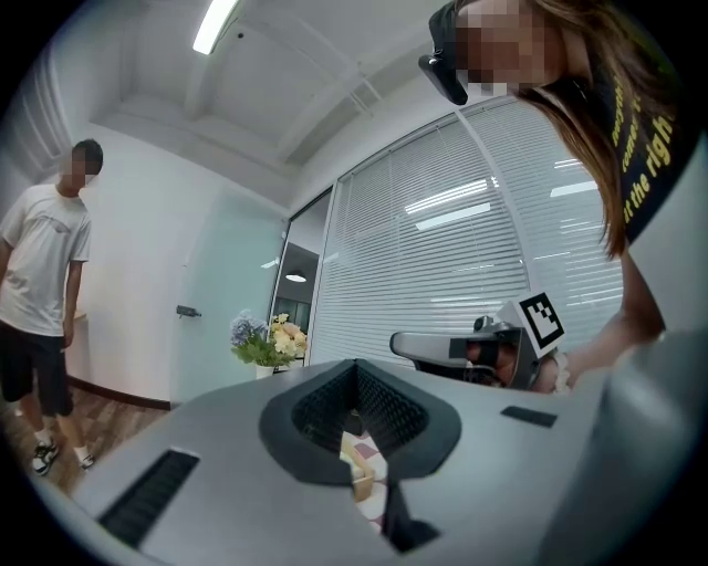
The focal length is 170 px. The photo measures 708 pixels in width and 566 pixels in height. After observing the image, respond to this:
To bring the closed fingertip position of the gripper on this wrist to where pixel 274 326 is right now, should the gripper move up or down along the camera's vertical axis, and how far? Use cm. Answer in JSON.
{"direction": "down", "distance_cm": 8.8}

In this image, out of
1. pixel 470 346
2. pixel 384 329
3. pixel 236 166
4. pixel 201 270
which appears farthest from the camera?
pixel 236 166

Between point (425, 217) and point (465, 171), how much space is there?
315mm

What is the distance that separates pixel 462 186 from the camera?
2.087ft

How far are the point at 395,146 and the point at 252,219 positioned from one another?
1.661 m

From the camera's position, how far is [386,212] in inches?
36.54

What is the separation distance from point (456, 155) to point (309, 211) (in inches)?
62.95

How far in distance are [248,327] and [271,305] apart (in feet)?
4.892

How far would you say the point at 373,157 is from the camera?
1.160 metres

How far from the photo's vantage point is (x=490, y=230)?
518 millimetres

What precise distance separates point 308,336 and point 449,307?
33.75 inches

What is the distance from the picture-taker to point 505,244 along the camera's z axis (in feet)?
1.540

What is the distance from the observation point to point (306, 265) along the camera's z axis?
1.868 meters

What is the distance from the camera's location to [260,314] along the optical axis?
1653mm

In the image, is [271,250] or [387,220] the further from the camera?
[271,250]

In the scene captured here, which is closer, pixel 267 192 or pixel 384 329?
pixel 384 329

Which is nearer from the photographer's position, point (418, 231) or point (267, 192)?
point (418, 231)

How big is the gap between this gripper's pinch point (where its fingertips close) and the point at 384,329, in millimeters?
655

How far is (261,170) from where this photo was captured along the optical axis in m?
1.919

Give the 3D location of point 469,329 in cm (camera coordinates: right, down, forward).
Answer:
(39.5, 17.0, 49.2)

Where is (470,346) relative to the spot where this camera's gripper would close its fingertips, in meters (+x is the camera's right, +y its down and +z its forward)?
(0.100, 0.008, 0.020)

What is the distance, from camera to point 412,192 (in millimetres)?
837

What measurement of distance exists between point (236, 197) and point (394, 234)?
1.874 meters

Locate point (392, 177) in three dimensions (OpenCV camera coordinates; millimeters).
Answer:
(252, -679, 982)

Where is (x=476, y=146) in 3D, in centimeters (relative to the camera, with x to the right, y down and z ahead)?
(63.6, -69.9, 60.8)

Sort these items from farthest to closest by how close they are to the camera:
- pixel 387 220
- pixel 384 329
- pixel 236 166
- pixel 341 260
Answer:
pixel 236 166, pixel 341 260, pixel 387 220, pixel 384 329

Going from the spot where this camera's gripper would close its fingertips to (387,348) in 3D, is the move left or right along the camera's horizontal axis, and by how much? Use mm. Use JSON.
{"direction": "right", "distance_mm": 139}
